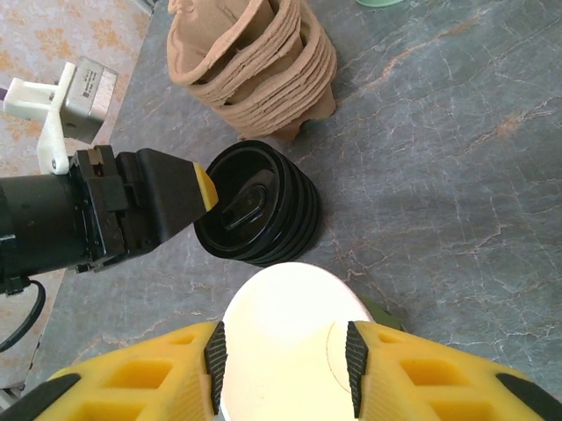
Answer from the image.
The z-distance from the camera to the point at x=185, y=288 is 357 mm.
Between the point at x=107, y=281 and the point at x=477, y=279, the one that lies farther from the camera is the point at x=107, y=281.
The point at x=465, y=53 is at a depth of 268 mm.
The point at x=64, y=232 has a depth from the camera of 181 mm.
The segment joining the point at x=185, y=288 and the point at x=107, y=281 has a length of 147 mm.
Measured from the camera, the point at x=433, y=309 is 227 mm away.
